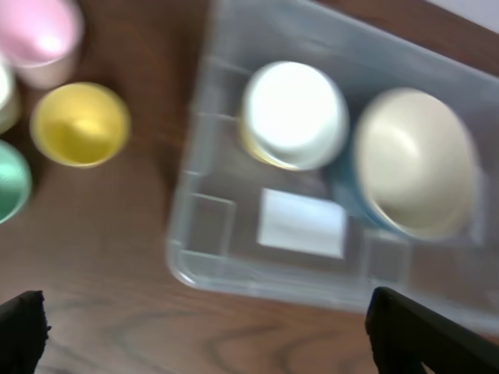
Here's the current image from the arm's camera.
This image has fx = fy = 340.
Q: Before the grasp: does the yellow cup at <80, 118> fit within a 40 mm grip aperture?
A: no
